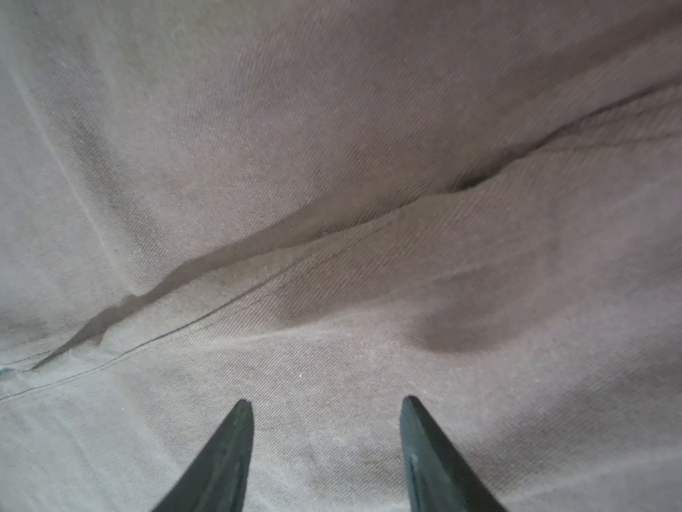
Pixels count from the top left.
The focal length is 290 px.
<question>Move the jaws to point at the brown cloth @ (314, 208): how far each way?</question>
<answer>left: 0.3 cm and up: 4.9 cm</answer>
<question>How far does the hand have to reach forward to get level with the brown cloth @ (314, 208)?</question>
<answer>5.2 cm</answer>
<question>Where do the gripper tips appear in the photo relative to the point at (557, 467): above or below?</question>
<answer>above</answer>
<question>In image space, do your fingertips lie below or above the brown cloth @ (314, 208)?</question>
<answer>below</answer>
